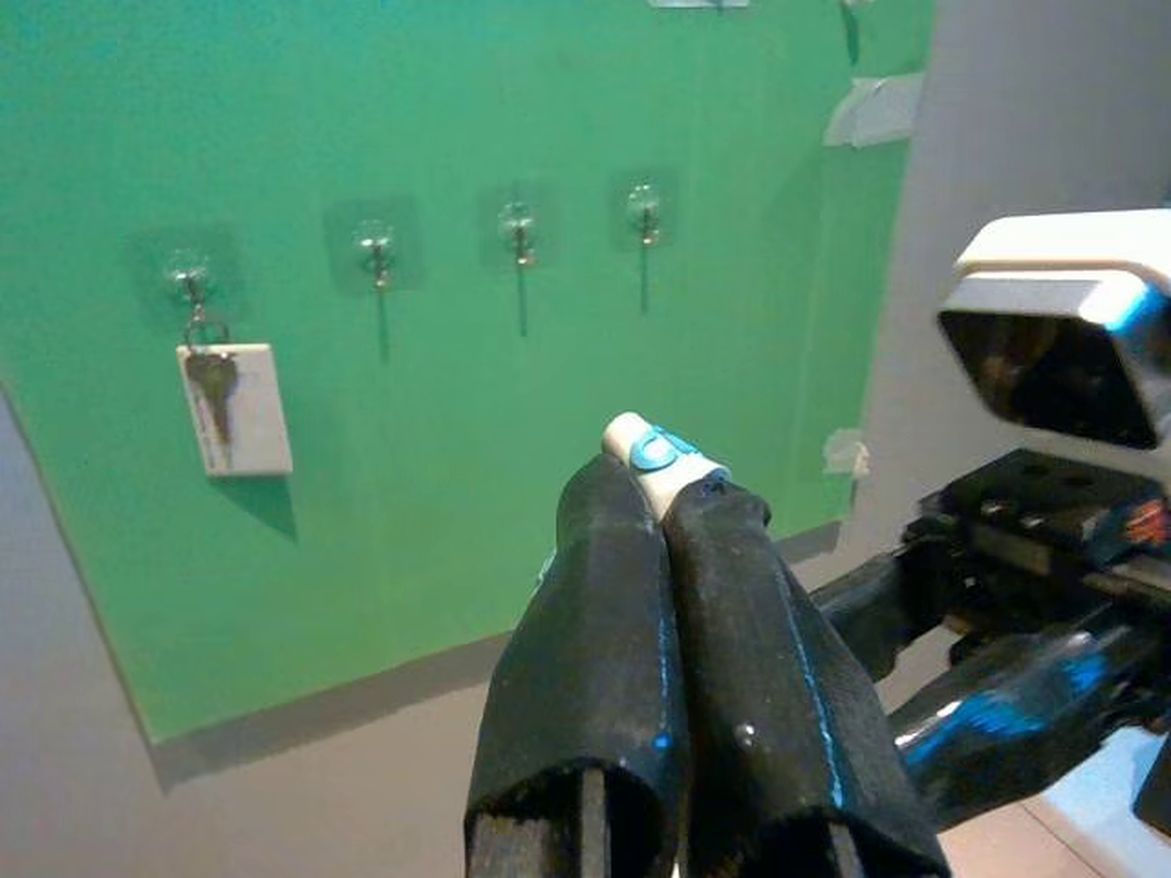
- width check, the tagged key vs 10 cm: is it wider
Write 1 for yes and 0 for no.
- 0
- i need the depth for the tagged key
- It's roughly 41.8 cm from the lens.
